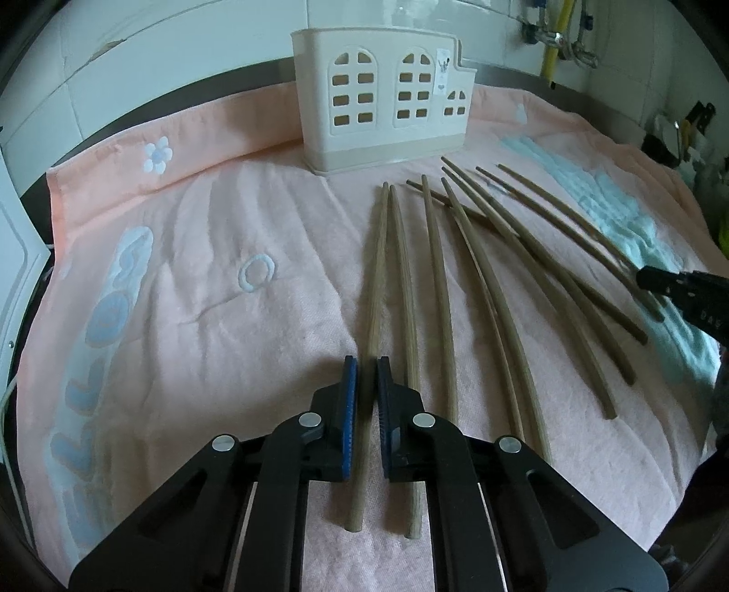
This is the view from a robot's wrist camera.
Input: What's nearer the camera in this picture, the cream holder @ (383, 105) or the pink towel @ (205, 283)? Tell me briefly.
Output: Pretty sure it's the pink towel.
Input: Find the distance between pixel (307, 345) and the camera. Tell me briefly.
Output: Maybe 13.6 centimeters.
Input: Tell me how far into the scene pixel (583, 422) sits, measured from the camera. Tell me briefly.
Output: It's about 10.3 centimeters away.
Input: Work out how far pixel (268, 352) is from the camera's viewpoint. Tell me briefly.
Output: 13.3 centimeters from the camera.
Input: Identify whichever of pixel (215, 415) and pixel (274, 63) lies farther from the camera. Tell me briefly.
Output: My answer is pixel (274, 63).
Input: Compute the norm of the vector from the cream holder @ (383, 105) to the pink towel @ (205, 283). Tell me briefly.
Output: Around 20.9 centimeters, point to point.
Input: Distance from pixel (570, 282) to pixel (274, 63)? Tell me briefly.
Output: Straight line: 37.4 centimeters.
